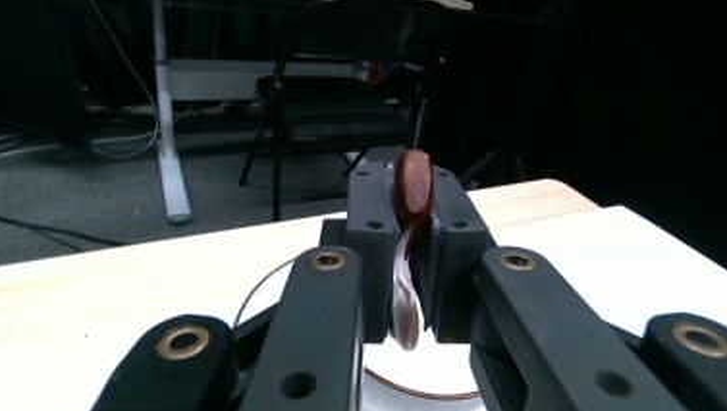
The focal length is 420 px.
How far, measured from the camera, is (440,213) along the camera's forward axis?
0.090 metres

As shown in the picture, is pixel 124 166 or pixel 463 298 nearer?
pixel 463 298

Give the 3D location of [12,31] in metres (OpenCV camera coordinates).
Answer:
(-1.026, -0.508, 1.224)

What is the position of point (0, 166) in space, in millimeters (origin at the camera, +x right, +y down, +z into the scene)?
(-1206, -129, 1400)

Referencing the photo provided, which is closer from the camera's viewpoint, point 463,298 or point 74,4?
point 463,298

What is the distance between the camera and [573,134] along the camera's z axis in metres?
1.181

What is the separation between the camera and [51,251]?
1149 mm

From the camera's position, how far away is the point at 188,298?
323mm

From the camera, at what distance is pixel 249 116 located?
6.635ft

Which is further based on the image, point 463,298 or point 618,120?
point 618,120

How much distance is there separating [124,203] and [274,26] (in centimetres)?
83.7

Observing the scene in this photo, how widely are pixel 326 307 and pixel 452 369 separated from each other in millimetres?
207

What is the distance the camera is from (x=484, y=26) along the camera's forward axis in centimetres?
115.2

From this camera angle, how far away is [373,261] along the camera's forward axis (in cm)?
8.4

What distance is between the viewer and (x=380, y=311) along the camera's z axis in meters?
0.086

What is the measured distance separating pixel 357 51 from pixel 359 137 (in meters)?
0.225

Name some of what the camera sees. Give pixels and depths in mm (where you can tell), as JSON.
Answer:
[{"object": "spoon", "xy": [409, 184], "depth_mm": 97}, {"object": "saucer", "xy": [444, 384]}]

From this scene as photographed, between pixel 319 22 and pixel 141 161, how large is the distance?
0.992 metres
